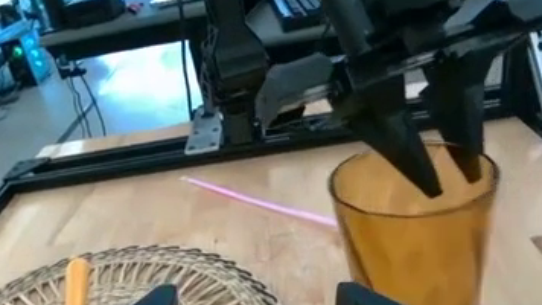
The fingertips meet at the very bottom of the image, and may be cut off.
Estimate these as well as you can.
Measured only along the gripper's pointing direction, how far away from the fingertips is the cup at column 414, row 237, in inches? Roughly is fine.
Still 6 in.

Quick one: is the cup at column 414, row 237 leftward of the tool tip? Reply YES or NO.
NO

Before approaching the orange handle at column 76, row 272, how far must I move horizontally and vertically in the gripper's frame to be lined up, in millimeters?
It's 114 mm to the left and 120 mm down.

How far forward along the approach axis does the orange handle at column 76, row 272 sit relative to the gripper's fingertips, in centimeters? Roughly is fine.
25 cm or so.

